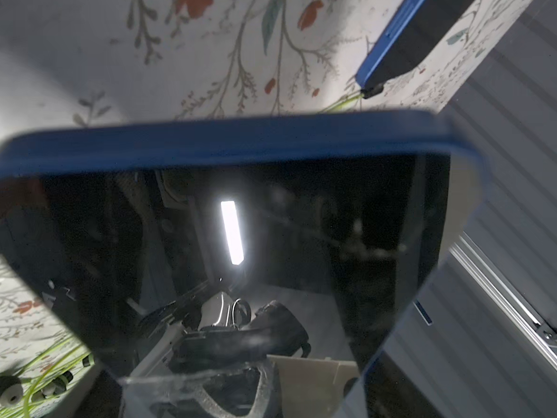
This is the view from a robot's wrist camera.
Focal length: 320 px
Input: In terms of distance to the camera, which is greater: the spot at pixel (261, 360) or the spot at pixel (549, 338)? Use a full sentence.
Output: In terms of distance to the camera, between the spot at pixel (261, 360) and the spot at pixel (549, 338) the larger belongs to the spot at pixel (549, 338).
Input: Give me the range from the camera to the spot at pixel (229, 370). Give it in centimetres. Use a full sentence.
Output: The z-distance from the camera to the spot at pixel (229, 370) is 8.1 centimeters.
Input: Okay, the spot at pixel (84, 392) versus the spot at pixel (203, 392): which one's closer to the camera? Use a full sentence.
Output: From the camera's viewpoint, the closer of the spot at pixel (84, 392) and the spot at pixel (203, 392) is the spot at pixel (84, 392).
